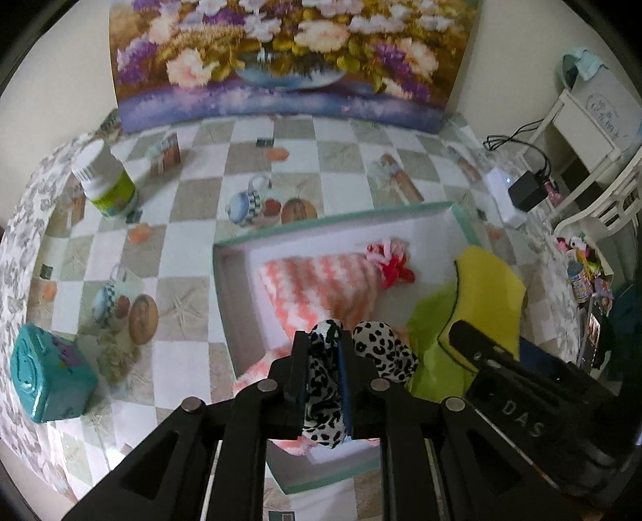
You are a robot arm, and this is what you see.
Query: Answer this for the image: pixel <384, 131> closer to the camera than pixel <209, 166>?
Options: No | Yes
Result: No
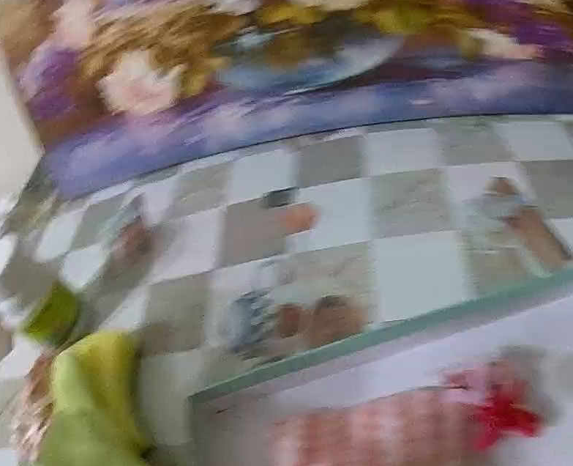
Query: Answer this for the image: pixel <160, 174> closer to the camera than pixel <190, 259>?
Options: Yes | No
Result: No
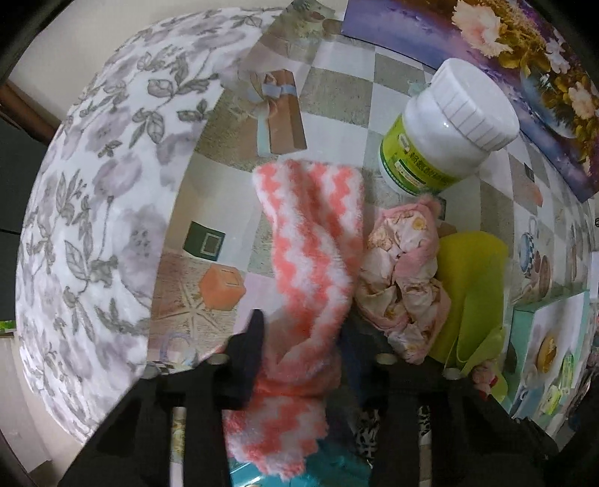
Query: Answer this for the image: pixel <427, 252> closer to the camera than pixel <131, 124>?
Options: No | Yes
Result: Yes
